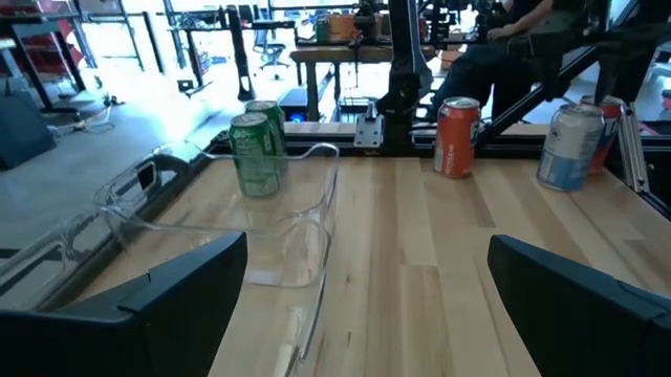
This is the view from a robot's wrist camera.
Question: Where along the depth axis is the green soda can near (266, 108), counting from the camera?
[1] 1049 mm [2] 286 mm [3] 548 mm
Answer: [3] 548 mm

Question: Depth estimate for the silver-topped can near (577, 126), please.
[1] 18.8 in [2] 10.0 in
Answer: [1] 18.8 in

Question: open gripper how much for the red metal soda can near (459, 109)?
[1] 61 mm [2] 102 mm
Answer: [1] 61 mm

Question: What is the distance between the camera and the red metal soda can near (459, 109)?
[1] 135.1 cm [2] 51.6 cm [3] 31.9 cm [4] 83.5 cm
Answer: [2] 51.6 cm

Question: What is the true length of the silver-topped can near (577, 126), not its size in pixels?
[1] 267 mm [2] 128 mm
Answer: [2] 128 mm

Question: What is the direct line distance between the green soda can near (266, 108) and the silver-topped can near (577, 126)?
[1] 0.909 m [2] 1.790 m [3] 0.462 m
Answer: [3] 0.462 m

